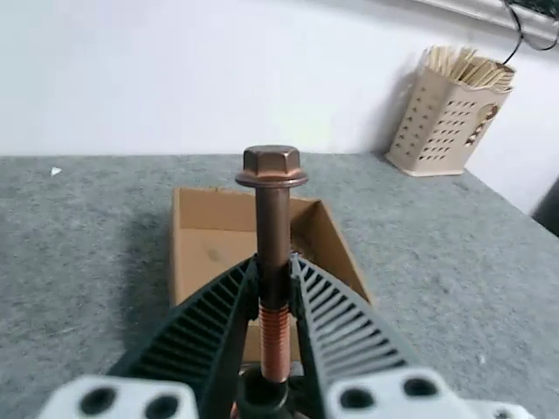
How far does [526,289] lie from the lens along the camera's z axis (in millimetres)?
474

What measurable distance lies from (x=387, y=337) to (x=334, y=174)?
502 mm

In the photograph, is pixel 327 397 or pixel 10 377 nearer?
pixel 327 397

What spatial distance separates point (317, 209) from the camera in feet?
1.364

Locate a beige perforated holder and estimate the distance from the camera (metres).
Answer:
[442,123], 0.608 metres

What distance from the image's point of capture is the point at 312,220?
423 millimetres

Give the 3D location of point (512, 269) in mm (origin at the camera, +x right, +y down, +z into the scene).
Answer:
(295, 75, 501)

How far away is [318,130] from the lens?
59.5 cm

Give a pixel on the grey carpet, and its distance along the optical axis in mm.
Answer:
(86, 236), 353 mm

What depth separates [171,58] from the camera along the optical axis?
43.1cm

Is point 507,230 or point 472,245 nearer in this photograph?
point 472,245

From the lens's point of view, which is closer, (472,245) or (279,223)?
(279,223)

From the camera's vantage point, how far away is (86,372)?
0.849 feet

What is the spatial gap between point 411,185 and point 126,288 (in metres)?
0.457

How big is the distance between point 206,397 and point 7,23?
1.324ft

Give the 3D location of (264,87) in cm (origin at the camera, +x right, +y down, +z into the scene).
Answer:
(-1.9, -15.7, 50.7)

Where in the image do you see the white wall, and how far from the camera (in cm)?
(175, 70), 44.0 cm

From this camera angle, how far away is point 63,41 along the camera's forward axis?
37.4 cm

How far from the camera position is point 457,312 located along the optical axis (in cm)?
40.7

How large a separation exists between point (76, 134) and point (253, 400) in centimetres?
39.8
